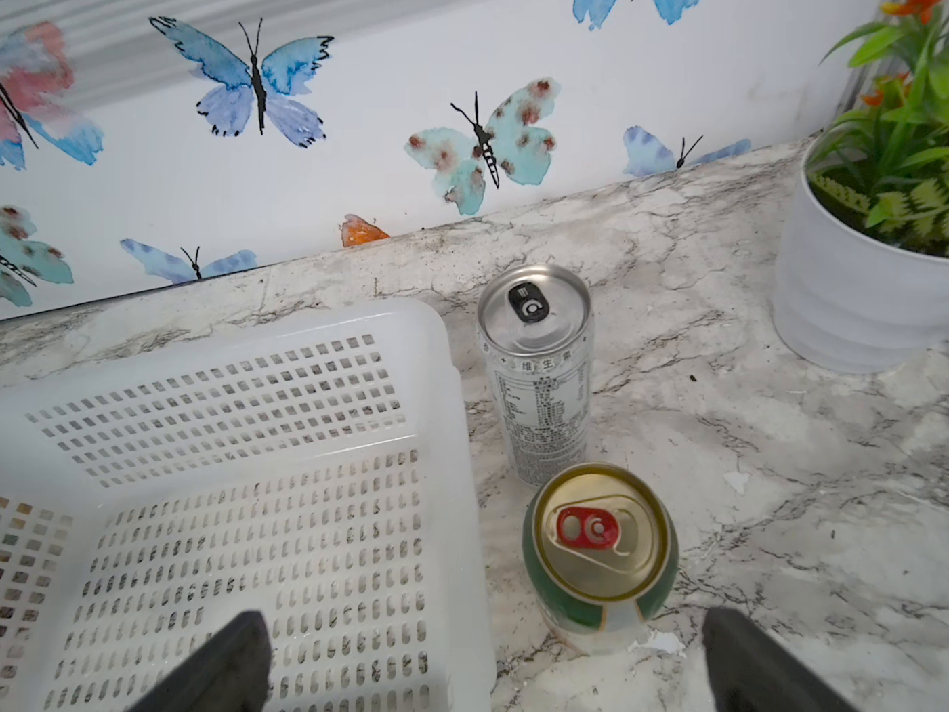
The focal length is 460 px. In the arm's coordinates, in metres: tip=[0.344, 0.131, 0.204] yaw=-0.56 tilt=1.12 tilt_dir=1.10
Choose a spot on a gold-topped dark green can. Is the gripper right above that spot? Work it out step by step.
Gold-topped dark green can: at (601, 546)
Spot straight below the gripper: (539, 708)
Offset right in the picture ≈ 0.036 m
Offset up in the picture ≈ 0.045 m
Picture right, in the arm's axes = (cos(yaw), sin(yaw)) = (cos(-0.56), sin(-0.56)) = (0.847, -0.531)
Picture up, in the arm's axes = (-sin(yaw), cos(yaw)) = (0.531, 0.847)
Move = offset right × picture right + offset up × picture up = 0.036 × (0.847, -0.531) + 0.045 × (0.531, 0.847) = (0.054, 0.019) m
Target = tip + move = (0.344, 0.131) + (0.054, 0.019) = (0.398, 0.150) m
Length of the move = √(0.054² + 0.019²) = 0.057 m
Lined up (within 0.02 m)? 0.057 ≥ 0.02, so no
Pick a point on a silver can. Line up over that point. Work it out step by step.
Silver can: at (533, 309)
Spot straight below the gripper: (539, 708)
Offset right in the picture ≈ 0.018 m
Offset up in the picture ≈ 0.137 m
Picture right, in the arm's axes = (cos(yaw), sin(yaw)) = (cos(-0.56), sin(-0.56)) = (0.847, -0.531)
Picture up, in the arm's axes = (-sin(yaw), cos(yaw)) = (0.531, 0.847)
Move = offset right × picture right + offset up × picture up = 0.018 × (0.847, -0.531) + 0.137 × (0.531, 0.847) = (0.088, 0.106) m
Target = tip + move = (0.344, 0.131) + (0.088, 0.106) = (0.432, 0.237) m
Length of the move = √(0.088² + 0.106²) = 0.138 m
Lined up already (within 0.02 m)? 0.138 ≥ 0.02, so no
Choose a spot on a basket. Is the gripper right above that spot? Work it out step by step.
Basket: at (176, 487)
Spot straight below the gripper: (539, 708)
Offset right in the picture ≈ -0.272 m
Offset up in the picture ≈ 0.135 m
Picture right, in the arm's axes = (cos(yaw), sin(yaw)) = (cos(-0.56), sin(-0.56)) = (0.847, -0.531)
Picture up, in the arm's axes = (-sin(yaw), cos(yaw)) = (0.531, 0.847)
Move = offset right × picture right + offset up × picture up = -0.272 × (0.847, -0.531) + 0.135 × (0.531, 0.847) = (-0.159, 0.259) m
Target = tip + move = (0.344, 0.131) + (-0.159, 0.259) = (0.185, 0.390) m
Length of the move = √((-0.159)² + 0.259²) = 0.304 m
Lined up (within 0.02 m)? 0.304 ≥ 0.02, so no
